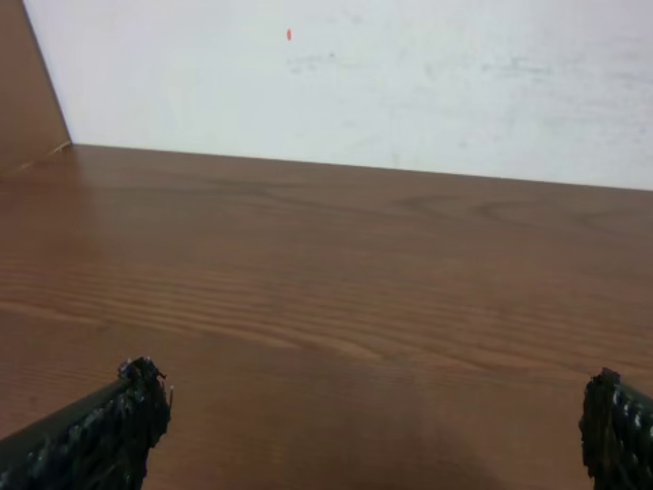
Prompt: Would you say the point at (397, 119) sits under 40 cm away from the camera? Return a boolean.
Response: false

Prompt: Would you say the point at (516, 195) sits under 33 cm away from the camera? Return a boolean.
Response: false

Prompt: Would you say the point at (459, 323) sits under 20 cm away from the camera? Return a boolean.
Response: false

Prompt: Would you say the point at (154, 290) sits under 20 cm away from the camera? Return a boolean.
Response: false

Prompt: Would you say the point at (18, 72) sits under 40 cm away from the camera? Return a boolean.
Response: false

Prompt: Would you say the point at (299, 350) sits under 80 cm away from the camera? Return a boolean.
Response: true

